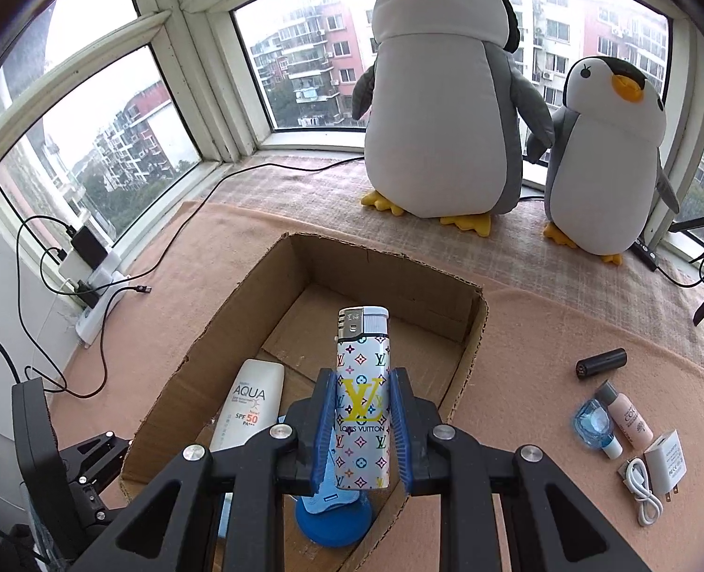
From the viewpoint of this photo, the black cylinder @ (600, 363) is 16 cm away.
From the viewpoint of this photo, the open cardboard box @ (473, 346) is 15 cm away.
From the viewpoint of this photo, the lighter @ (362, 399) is 10 cm away.
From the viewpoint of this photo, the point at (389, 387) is 11 cm away.
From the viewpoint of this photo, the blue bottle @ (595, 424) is 13 cm away.
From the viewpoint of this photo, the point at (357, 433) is 10 cm away.
